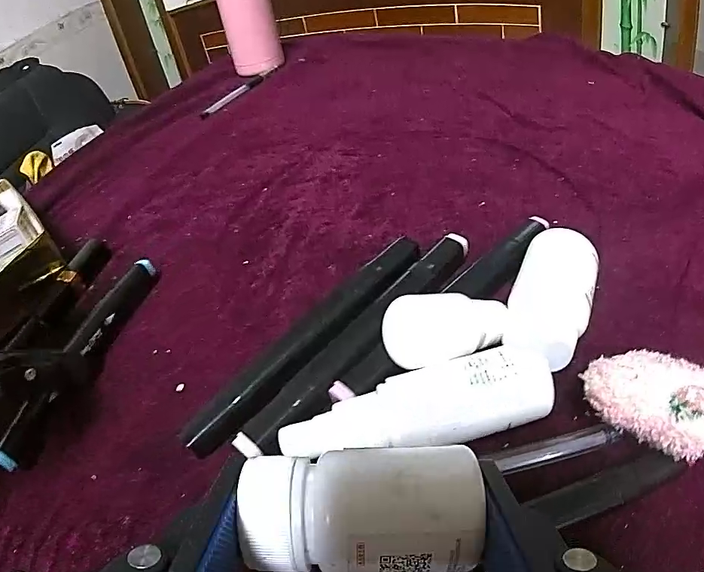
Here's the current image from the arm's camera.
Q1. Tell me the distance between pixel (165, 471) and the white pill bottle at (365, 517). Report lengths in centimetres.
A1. 12.1

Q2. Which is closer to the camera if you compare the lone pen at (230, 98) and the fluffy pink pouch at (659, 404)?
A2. fluffy pink pouch

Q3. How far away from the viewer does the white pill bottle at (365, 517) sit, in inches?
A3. 3.5

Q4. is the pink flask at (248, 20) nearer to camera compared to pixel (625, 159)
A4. No

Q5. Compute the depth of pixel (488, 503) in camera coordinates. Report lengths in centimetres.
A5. 8.9

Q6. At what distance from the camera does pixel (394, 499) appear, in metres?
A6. 0.091

